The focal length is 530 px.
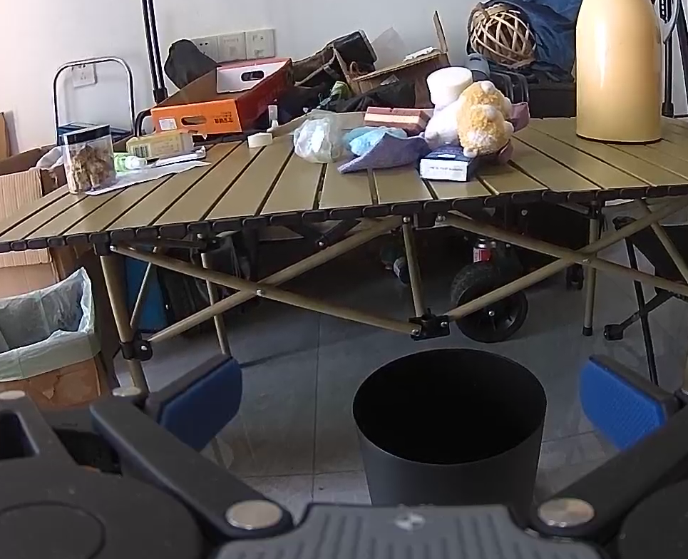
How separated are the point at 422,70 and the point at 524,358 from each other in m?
0.676

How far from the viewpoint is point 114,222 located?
1.855ft

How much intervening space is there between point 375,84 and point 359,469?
2.703 ft

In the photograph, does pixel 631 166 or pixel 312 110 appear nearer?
pixel 631 166

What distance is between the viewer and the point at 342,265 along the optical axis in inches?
64.96

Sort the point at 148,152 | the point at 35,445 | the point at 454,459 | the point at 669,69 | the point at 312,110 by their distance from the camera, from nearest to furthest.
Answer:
the point at 35,445, the point at 454,459, the point at 148,152, the point at 312,110, the point at 669,69

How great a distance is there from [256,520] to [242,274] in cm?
112.4

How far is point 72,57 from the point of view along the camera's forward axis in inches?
57.26

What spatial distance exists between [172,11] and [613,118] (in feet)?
4.306

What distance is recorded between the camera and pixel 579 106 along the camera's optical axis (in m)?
0.744

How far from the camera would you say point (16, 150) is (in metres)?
1.561

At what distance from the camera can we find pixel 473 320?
1144 mm

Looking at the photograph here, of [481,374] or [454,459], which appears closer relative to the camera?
[481,374]

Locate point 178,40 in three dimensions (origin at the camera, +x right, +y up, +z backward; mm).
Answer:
(-523, 707, -1450)

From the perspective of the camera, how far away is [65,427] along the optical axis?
0.087 m

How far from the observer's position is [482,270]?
1.125 metres

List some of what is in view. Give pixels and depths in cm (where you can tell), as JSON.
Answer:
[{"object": "folding table", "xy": [630, 173], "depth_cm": 54.7}, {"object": "jar", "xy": [88, 159], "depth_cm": 73.4}, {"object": "yellow thermos jug", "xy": [619, 52], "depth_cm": 64.5}, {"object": "crumpled clear plastic bag", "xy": [318, 137]}, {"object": "black round bin", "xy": [448, 426], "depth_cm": 69.7}, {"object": "lined cardboard bin", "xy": [35, 337]}]

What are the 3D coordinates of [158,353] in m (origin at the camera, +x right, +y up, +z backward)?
(-0.465, -0.189, -1.270)
